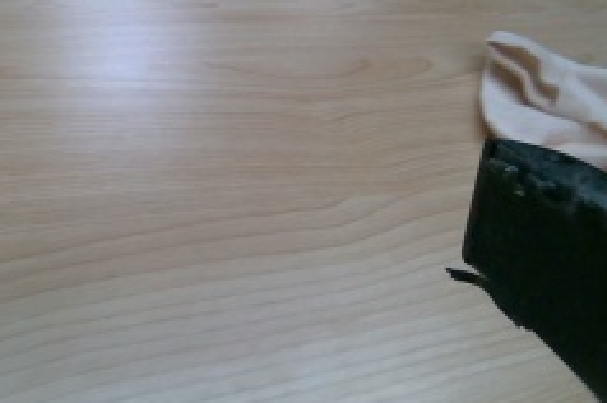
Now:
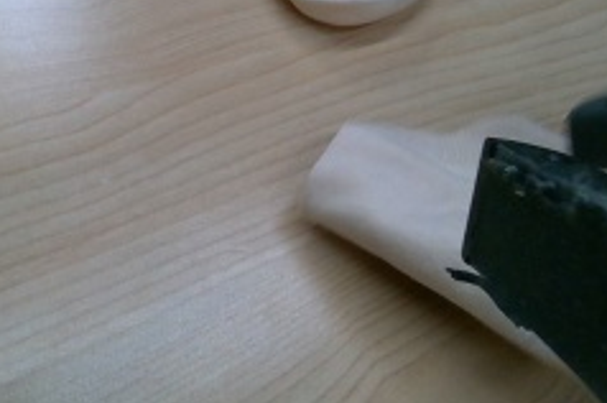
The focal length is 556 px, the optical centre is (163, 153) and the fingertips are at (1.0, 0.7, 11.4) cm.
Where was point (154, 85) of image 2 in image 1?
[392, 197]
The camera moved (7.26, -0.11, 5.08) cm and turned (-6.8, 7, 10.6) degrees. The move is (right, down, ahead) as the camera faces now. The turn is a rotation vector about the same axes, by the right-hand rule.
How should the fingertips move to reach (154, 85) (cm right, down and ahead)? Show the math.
Same point in image 1: (392, 197)
Lens distortion: small
With the camera's turn undone = (392, 197) rotated by (6.8, -7, -10.6) degrees = (315, 96)
Disparity in x = 315 − 154 = 161 px
Pixels from centre = 315 − 163 = 152 px
Depth = (focal length × move right − pixels from centre × move ahead) / disparity = (556 × 7.26 − 152 × 5.08) / 161 = (4036.56 − 772.16) / 161 = 3264.4 / 161 = 20.3 cm
Right of the camera = (x − centre x) × depth / focal length = (154 − 163) × 20.3 / 556 = -0.3 cm
Down from the camera = (y − centre y) × depth / focal length = (85 − 153) × 20.3 / 556 = -2.5 cm
Offset = (right, down, depth) − fingertips = (-0.3, -2.5, 20.3) − (1.0, 0.7, 11.4) = (-1.3, -3.2, 8.9) cm
Is that point where the fingertips would close? no
